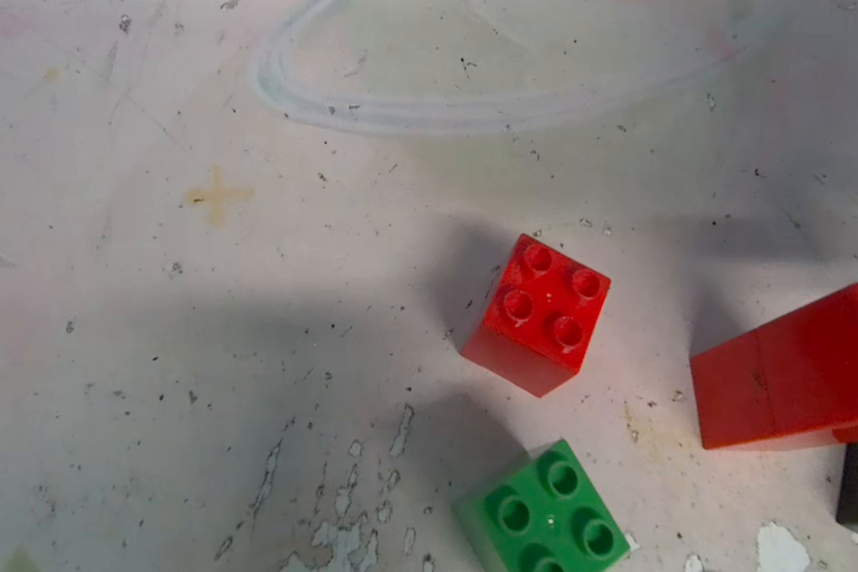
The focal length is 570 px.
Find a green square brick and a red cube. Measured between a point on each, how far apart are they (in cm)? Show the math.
Green square brick: pixel (541, 528), depth ≈ 15.0 cm
Red cube: pixel (530, 339), depth ≈ 16.9 cm
Difference in the image plane ≈ 4.4 cm
Depth difference = 16.9 − 15.0 = 1.9 cm
Distance = √(difference in the image plane² + depth difference²) = √(4.4² + 1.9²) = 4.8 cm
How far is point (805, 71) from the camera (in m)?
0.270
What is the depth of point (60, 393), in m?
0.186
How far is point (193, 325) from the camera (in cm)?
19.8
